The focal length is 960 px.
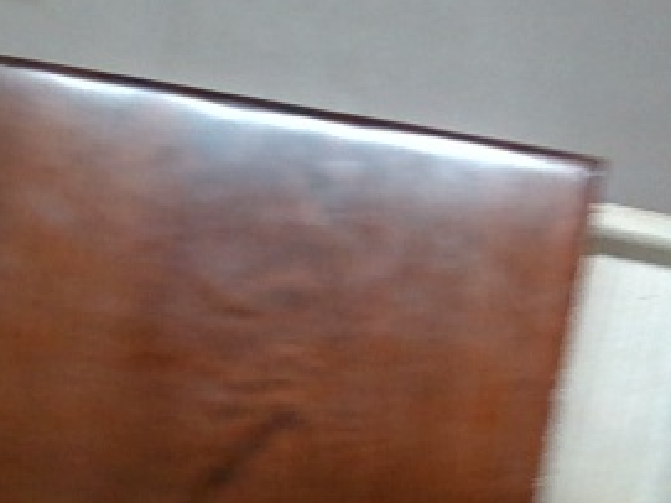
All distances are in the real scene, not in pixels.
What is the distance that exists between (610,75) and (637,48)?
22 millimetres

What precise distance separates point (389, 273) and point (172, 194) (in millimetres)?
87

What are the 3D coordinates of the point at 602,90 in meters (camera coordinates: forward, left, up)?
(0.563, -0.157, 0.094)

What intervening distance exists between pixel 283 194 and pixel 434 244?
0.060m

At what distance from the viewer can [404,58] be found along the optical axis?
56.9 centimetres

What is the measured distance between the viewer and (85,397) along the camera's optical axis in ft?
1.199

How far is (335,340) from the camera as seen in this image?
36.1 centimetres

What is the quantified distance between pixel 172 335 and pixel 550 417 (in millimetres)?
146

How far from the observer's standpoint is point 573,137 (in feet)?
1.850

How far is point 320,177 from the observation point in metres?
0.362

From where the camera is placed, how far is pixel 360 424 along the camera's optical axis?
360 millimetres

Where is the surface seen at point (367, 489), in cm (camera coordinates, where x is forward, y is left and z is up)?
(36.0, -1.2, -9.0)

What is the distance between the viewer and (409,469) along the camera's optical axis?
14.15 inches

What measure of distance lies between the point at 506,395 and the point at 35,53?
37.0 centimetres

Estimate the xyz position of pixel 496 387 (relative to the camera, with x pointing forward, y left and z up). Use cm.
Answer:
(35.8, -6.1, -5.1)

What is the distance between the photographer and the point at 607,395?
0.442 meters

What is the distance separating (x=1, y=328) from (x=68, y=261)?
0.037 meters

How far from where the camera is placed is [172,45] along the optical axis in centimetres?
57.6
